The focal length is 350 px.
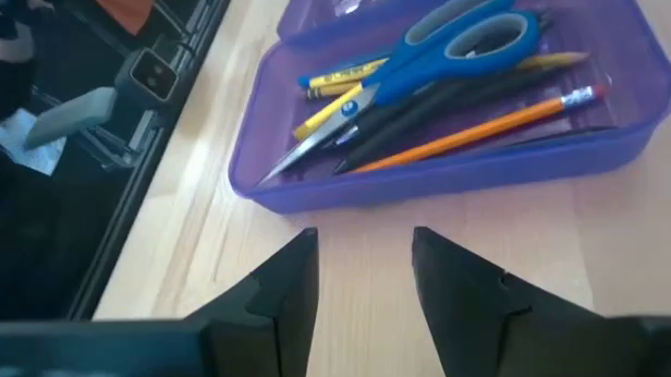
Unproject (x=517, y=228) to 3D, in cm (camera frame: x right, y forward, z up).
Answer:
(8.5, 16.3, -1.8)

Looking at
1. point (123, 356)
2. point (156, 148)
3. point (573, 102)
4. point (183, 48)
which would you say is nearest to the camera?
point (123, 356)

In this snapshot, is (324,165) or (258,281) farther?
(324,165)

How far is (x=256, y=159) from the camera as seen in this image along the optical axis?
236 millimetres

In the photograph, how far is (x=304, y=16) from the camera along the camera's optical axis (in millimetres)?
322

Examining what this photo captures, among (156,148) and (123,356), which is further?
(156,148)

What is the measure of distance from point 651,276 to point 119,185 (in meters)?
0.397

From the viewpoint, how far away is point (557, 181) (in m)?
0.164

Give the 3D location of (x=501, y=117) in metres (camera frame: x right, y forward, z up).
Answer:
(0.089, 0.186, 0.038)

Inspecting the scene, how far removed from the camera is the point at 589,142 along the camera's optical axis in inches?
5.43

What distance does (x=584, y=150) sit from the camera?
14.1 cm

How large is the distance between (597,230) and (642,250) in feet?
0.052

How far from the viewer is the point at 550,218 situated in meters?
0.158

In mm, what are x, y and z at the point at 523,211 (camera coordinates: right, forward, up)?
(89, 165, -11)

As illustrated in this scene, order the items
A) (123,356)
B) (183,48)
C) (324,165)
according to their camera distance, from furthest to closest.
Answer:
1. (183,48)
2. (324,165)
3. (123,356)

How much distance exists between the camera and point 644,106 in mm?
155

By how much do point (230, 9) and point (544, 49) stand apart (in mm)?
381

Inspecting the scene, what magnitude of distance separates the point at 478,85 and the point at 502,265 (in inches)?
3.94

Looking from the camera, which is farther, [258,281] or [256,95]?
[256,95]

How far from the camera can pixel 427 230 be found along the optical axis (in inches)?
3.91

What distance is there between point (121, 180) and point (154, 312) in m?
0.164

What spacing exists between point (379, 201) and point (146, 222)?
0.700ft

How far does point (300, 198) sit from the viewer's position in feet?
0.667
